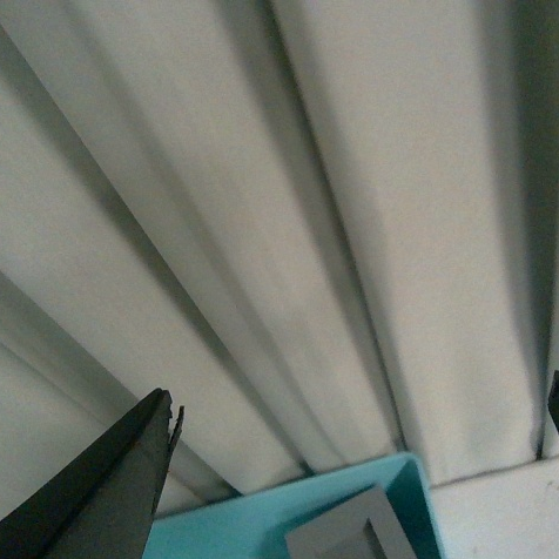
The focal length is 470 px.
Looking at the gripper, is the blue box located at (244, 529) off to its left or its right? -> Left.
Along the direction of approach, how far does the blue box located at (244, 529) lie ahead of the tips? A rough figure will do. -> 18 cm.
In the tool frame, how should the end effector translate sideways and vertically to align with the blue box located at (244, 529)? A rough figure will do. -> Left 6 cm, then down 33 cm.
